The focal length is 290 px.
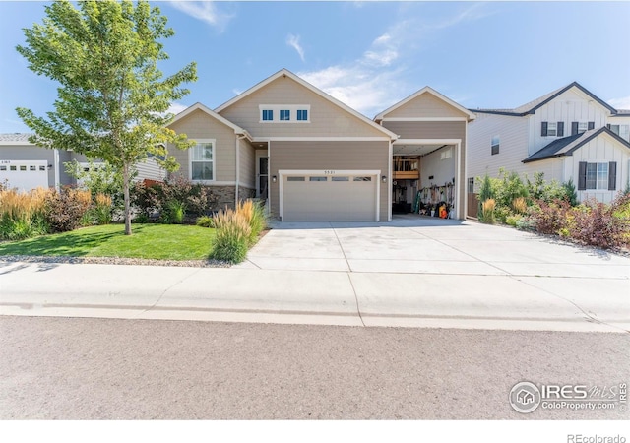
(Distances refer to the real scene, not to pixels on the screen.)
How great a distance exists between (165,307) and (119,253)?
3.69 m

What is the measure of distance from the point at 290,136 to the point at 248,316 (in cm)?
1265

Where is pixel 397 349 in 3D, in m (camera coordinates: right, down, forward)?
(0.92, 1.44, 3.23)

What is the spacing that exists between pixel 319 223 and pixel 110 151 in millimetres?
8960

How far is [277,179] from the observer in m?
15.3

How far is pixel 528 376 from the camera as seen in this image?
278 centimetres

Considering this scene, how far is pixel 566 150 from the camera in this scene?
1712 cm

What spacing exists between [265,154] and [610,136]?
2084 centimetres

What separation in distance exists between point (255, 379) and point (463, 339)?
249 cm

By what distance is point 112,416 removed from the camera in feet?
7.27

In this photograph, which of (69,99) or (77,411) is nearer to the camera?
(77,411)

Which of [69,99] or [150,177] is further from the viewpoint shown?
[150,177]

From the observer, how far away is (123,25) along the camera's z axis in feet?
24.9

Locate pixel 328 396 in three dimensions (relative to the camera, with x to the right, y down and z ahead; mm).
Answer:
(114, 1496, 2461)

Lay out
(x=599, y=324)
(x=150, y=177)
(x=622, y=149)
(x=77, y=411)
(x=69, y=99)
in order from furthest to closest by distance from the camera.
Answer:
(x=150, y=177)
(x=622, y=149)
(x=69, y=99)
(x=599, y=324)
(x=77, y=411)

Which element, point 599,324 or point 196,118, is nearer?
point 599,324

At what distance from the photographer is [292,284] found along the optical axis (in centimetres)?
525

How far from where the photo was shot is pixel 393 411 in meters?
2.30

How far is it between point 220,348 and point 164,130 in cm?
830

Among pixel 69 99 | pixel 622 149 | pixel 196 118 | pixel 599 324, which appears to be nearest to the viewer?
pixel 599 324

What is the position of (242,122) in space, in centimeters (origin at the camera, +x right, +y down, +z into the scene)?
(-384, -525, 1526)

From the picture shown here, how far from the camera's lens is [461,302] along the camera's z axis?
452 cm

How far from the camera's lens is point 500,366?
2.93 metres
